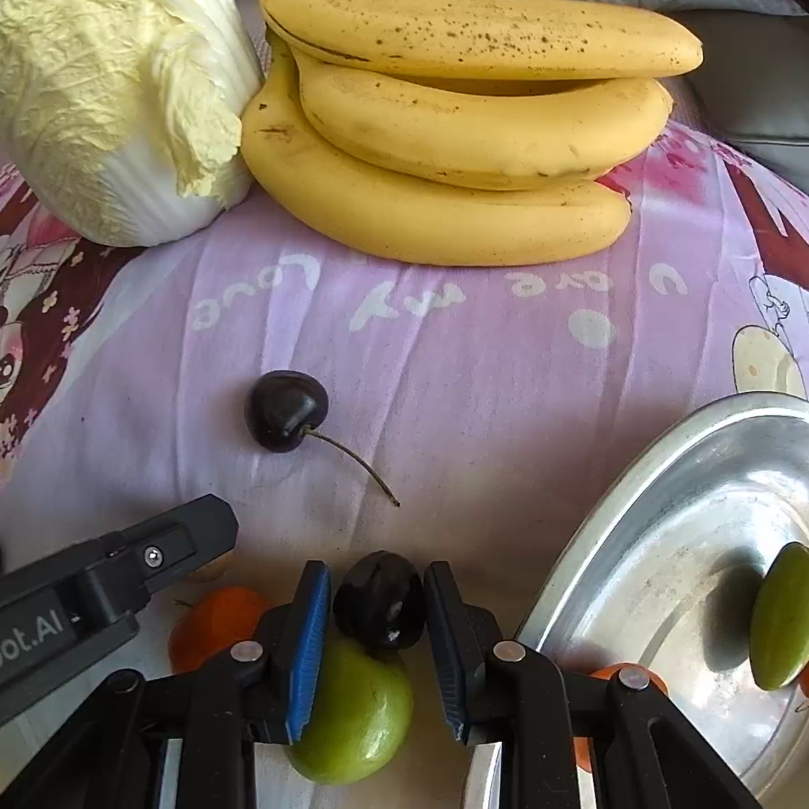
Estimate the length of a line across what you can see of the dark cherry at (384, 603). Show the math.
Actual span: about 2.7 cm
Endpoints: (356, 642), (413, 565)
Apparent span = sqrt((413 - 356)^2 + (642 - 565)^2) = 96 px
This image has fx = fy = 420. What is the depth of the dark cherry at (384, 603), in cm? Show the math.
Distance = focal length * actual span / apparent span = 420 * 2.7 / 96 = 11.8 cm
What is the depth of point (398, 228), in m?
0.14
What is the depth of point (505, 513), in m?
0.13
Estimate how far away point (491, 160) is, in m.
0.11
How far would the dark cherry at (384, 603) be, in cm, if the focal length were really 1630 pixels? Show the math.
Distance = focal length * actual span / apparent span = 1630 * 2.7 / 96 = 45.8 cm
